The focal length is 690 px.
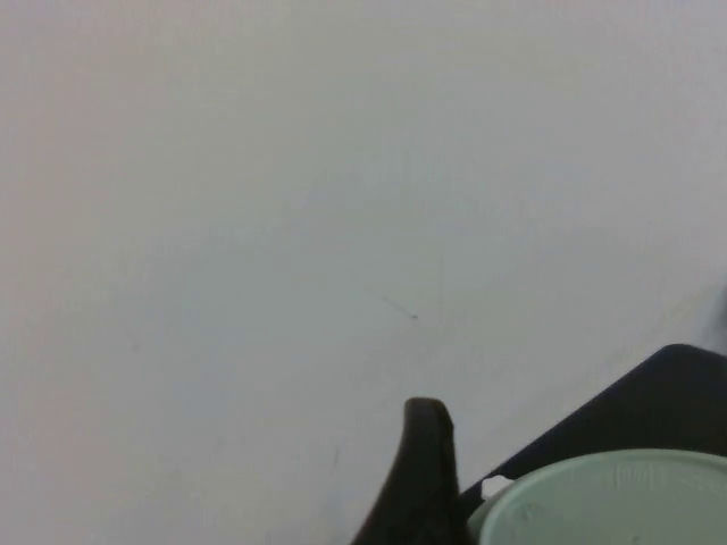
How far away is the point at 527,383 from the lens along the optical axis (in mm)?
778

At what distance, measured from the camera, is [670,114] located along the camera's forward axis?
0.752m

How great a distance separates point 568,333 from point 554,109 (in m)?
0.272

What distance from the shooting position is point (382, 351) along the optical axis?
622 millimetres

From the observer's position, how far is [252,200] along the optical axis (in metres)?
0.487

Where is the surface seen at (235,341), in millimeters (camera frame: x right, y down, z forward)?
(-99, 47, 523)

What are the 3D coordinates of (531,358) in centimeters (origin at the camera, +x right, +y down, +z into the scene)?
(18.2, 8.7, 76.5)

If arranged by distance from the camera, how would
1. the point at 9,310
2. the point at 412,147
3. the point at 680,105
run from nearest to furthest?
the point at 9,310, the point at 412,147, the point at 680,105

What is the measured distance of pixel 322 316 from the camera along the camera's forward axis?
0.566 m

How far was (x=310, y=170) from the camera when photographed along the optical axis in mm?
506

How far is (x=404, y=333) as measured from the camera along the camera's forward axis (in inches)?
24.81

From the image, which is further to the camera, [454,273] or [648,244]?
[648,244]

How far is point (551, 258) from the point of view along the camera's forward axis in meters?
0.720

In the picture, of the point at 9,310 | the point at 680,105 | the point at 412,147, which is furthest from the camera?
the point at 680,105

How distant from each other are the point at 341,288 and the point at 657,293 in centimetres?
49.9

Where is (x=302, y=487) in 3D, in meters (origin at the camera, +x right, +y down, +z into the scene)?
(-0.057, 0.187, 0.623)

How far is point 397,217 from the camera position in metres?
0.574

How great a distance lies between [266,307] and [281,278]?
0.025m

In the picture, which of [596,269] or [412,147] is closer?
[412,147]

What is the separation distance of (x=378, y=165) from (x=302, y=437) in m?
0.243

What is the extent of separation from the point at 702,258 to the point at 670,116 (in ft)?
0.817

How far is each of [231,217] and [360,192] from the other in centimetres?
11.2

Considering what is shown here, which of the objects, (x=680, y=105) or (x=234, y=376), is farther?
(x=680, y=105)
